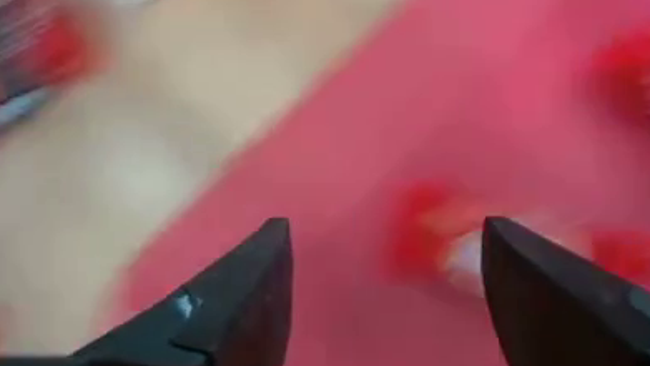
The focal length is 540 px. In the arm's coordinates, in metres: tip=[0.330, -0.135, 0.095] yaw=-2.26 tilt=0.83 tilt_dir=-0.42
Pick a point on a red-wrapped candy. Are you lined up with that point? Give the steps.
Red-wrapped candy: pixel (444, 233)
Spot straight below the gripper: (455, 314)
Error right in the image ≈ -0.001 m
Error up in the image ≈ 0.029 m
Image right, in the arm's axes = (cos(yaw), sin(yaw)) = (cos(-2.26), sin(-2.26)) = (-0.636, -0.772)
Image up, in the arm's axes = (-sin(yaw), cos(yaw)) = (0.772, -0.636)
Move = error right × image right + error up × image up = -0.001 × (-0.636, -0.772) + 0.029 × (0.772, -0.636) = (0.023, -0.018) m
New position = tip + move = (0.330, -0.135) + (0.023, -0.018) = (0.353, -0.153) m
Length of the move = √(0.023² + (-0.018)²) = 0.029 m
Lined up (within 0.02 m)? 0.029 ≥ 0.02, so no
